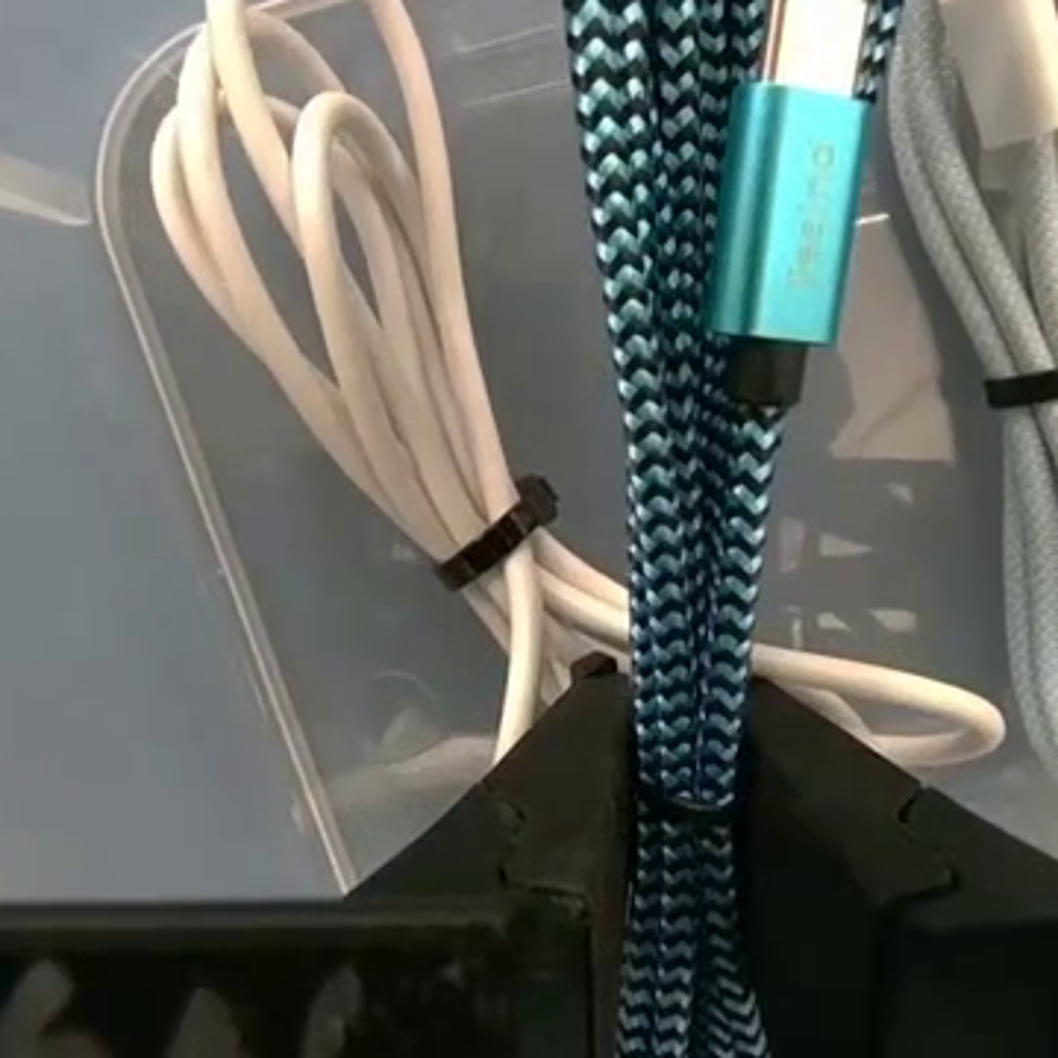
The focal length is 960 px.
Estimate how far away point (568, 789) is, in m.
0.073
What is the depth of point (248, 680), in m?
0.144
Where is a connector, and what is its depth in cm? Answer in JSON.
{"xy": [797, 116], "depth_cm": 7.0}
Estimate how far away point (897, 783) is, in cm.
7.5
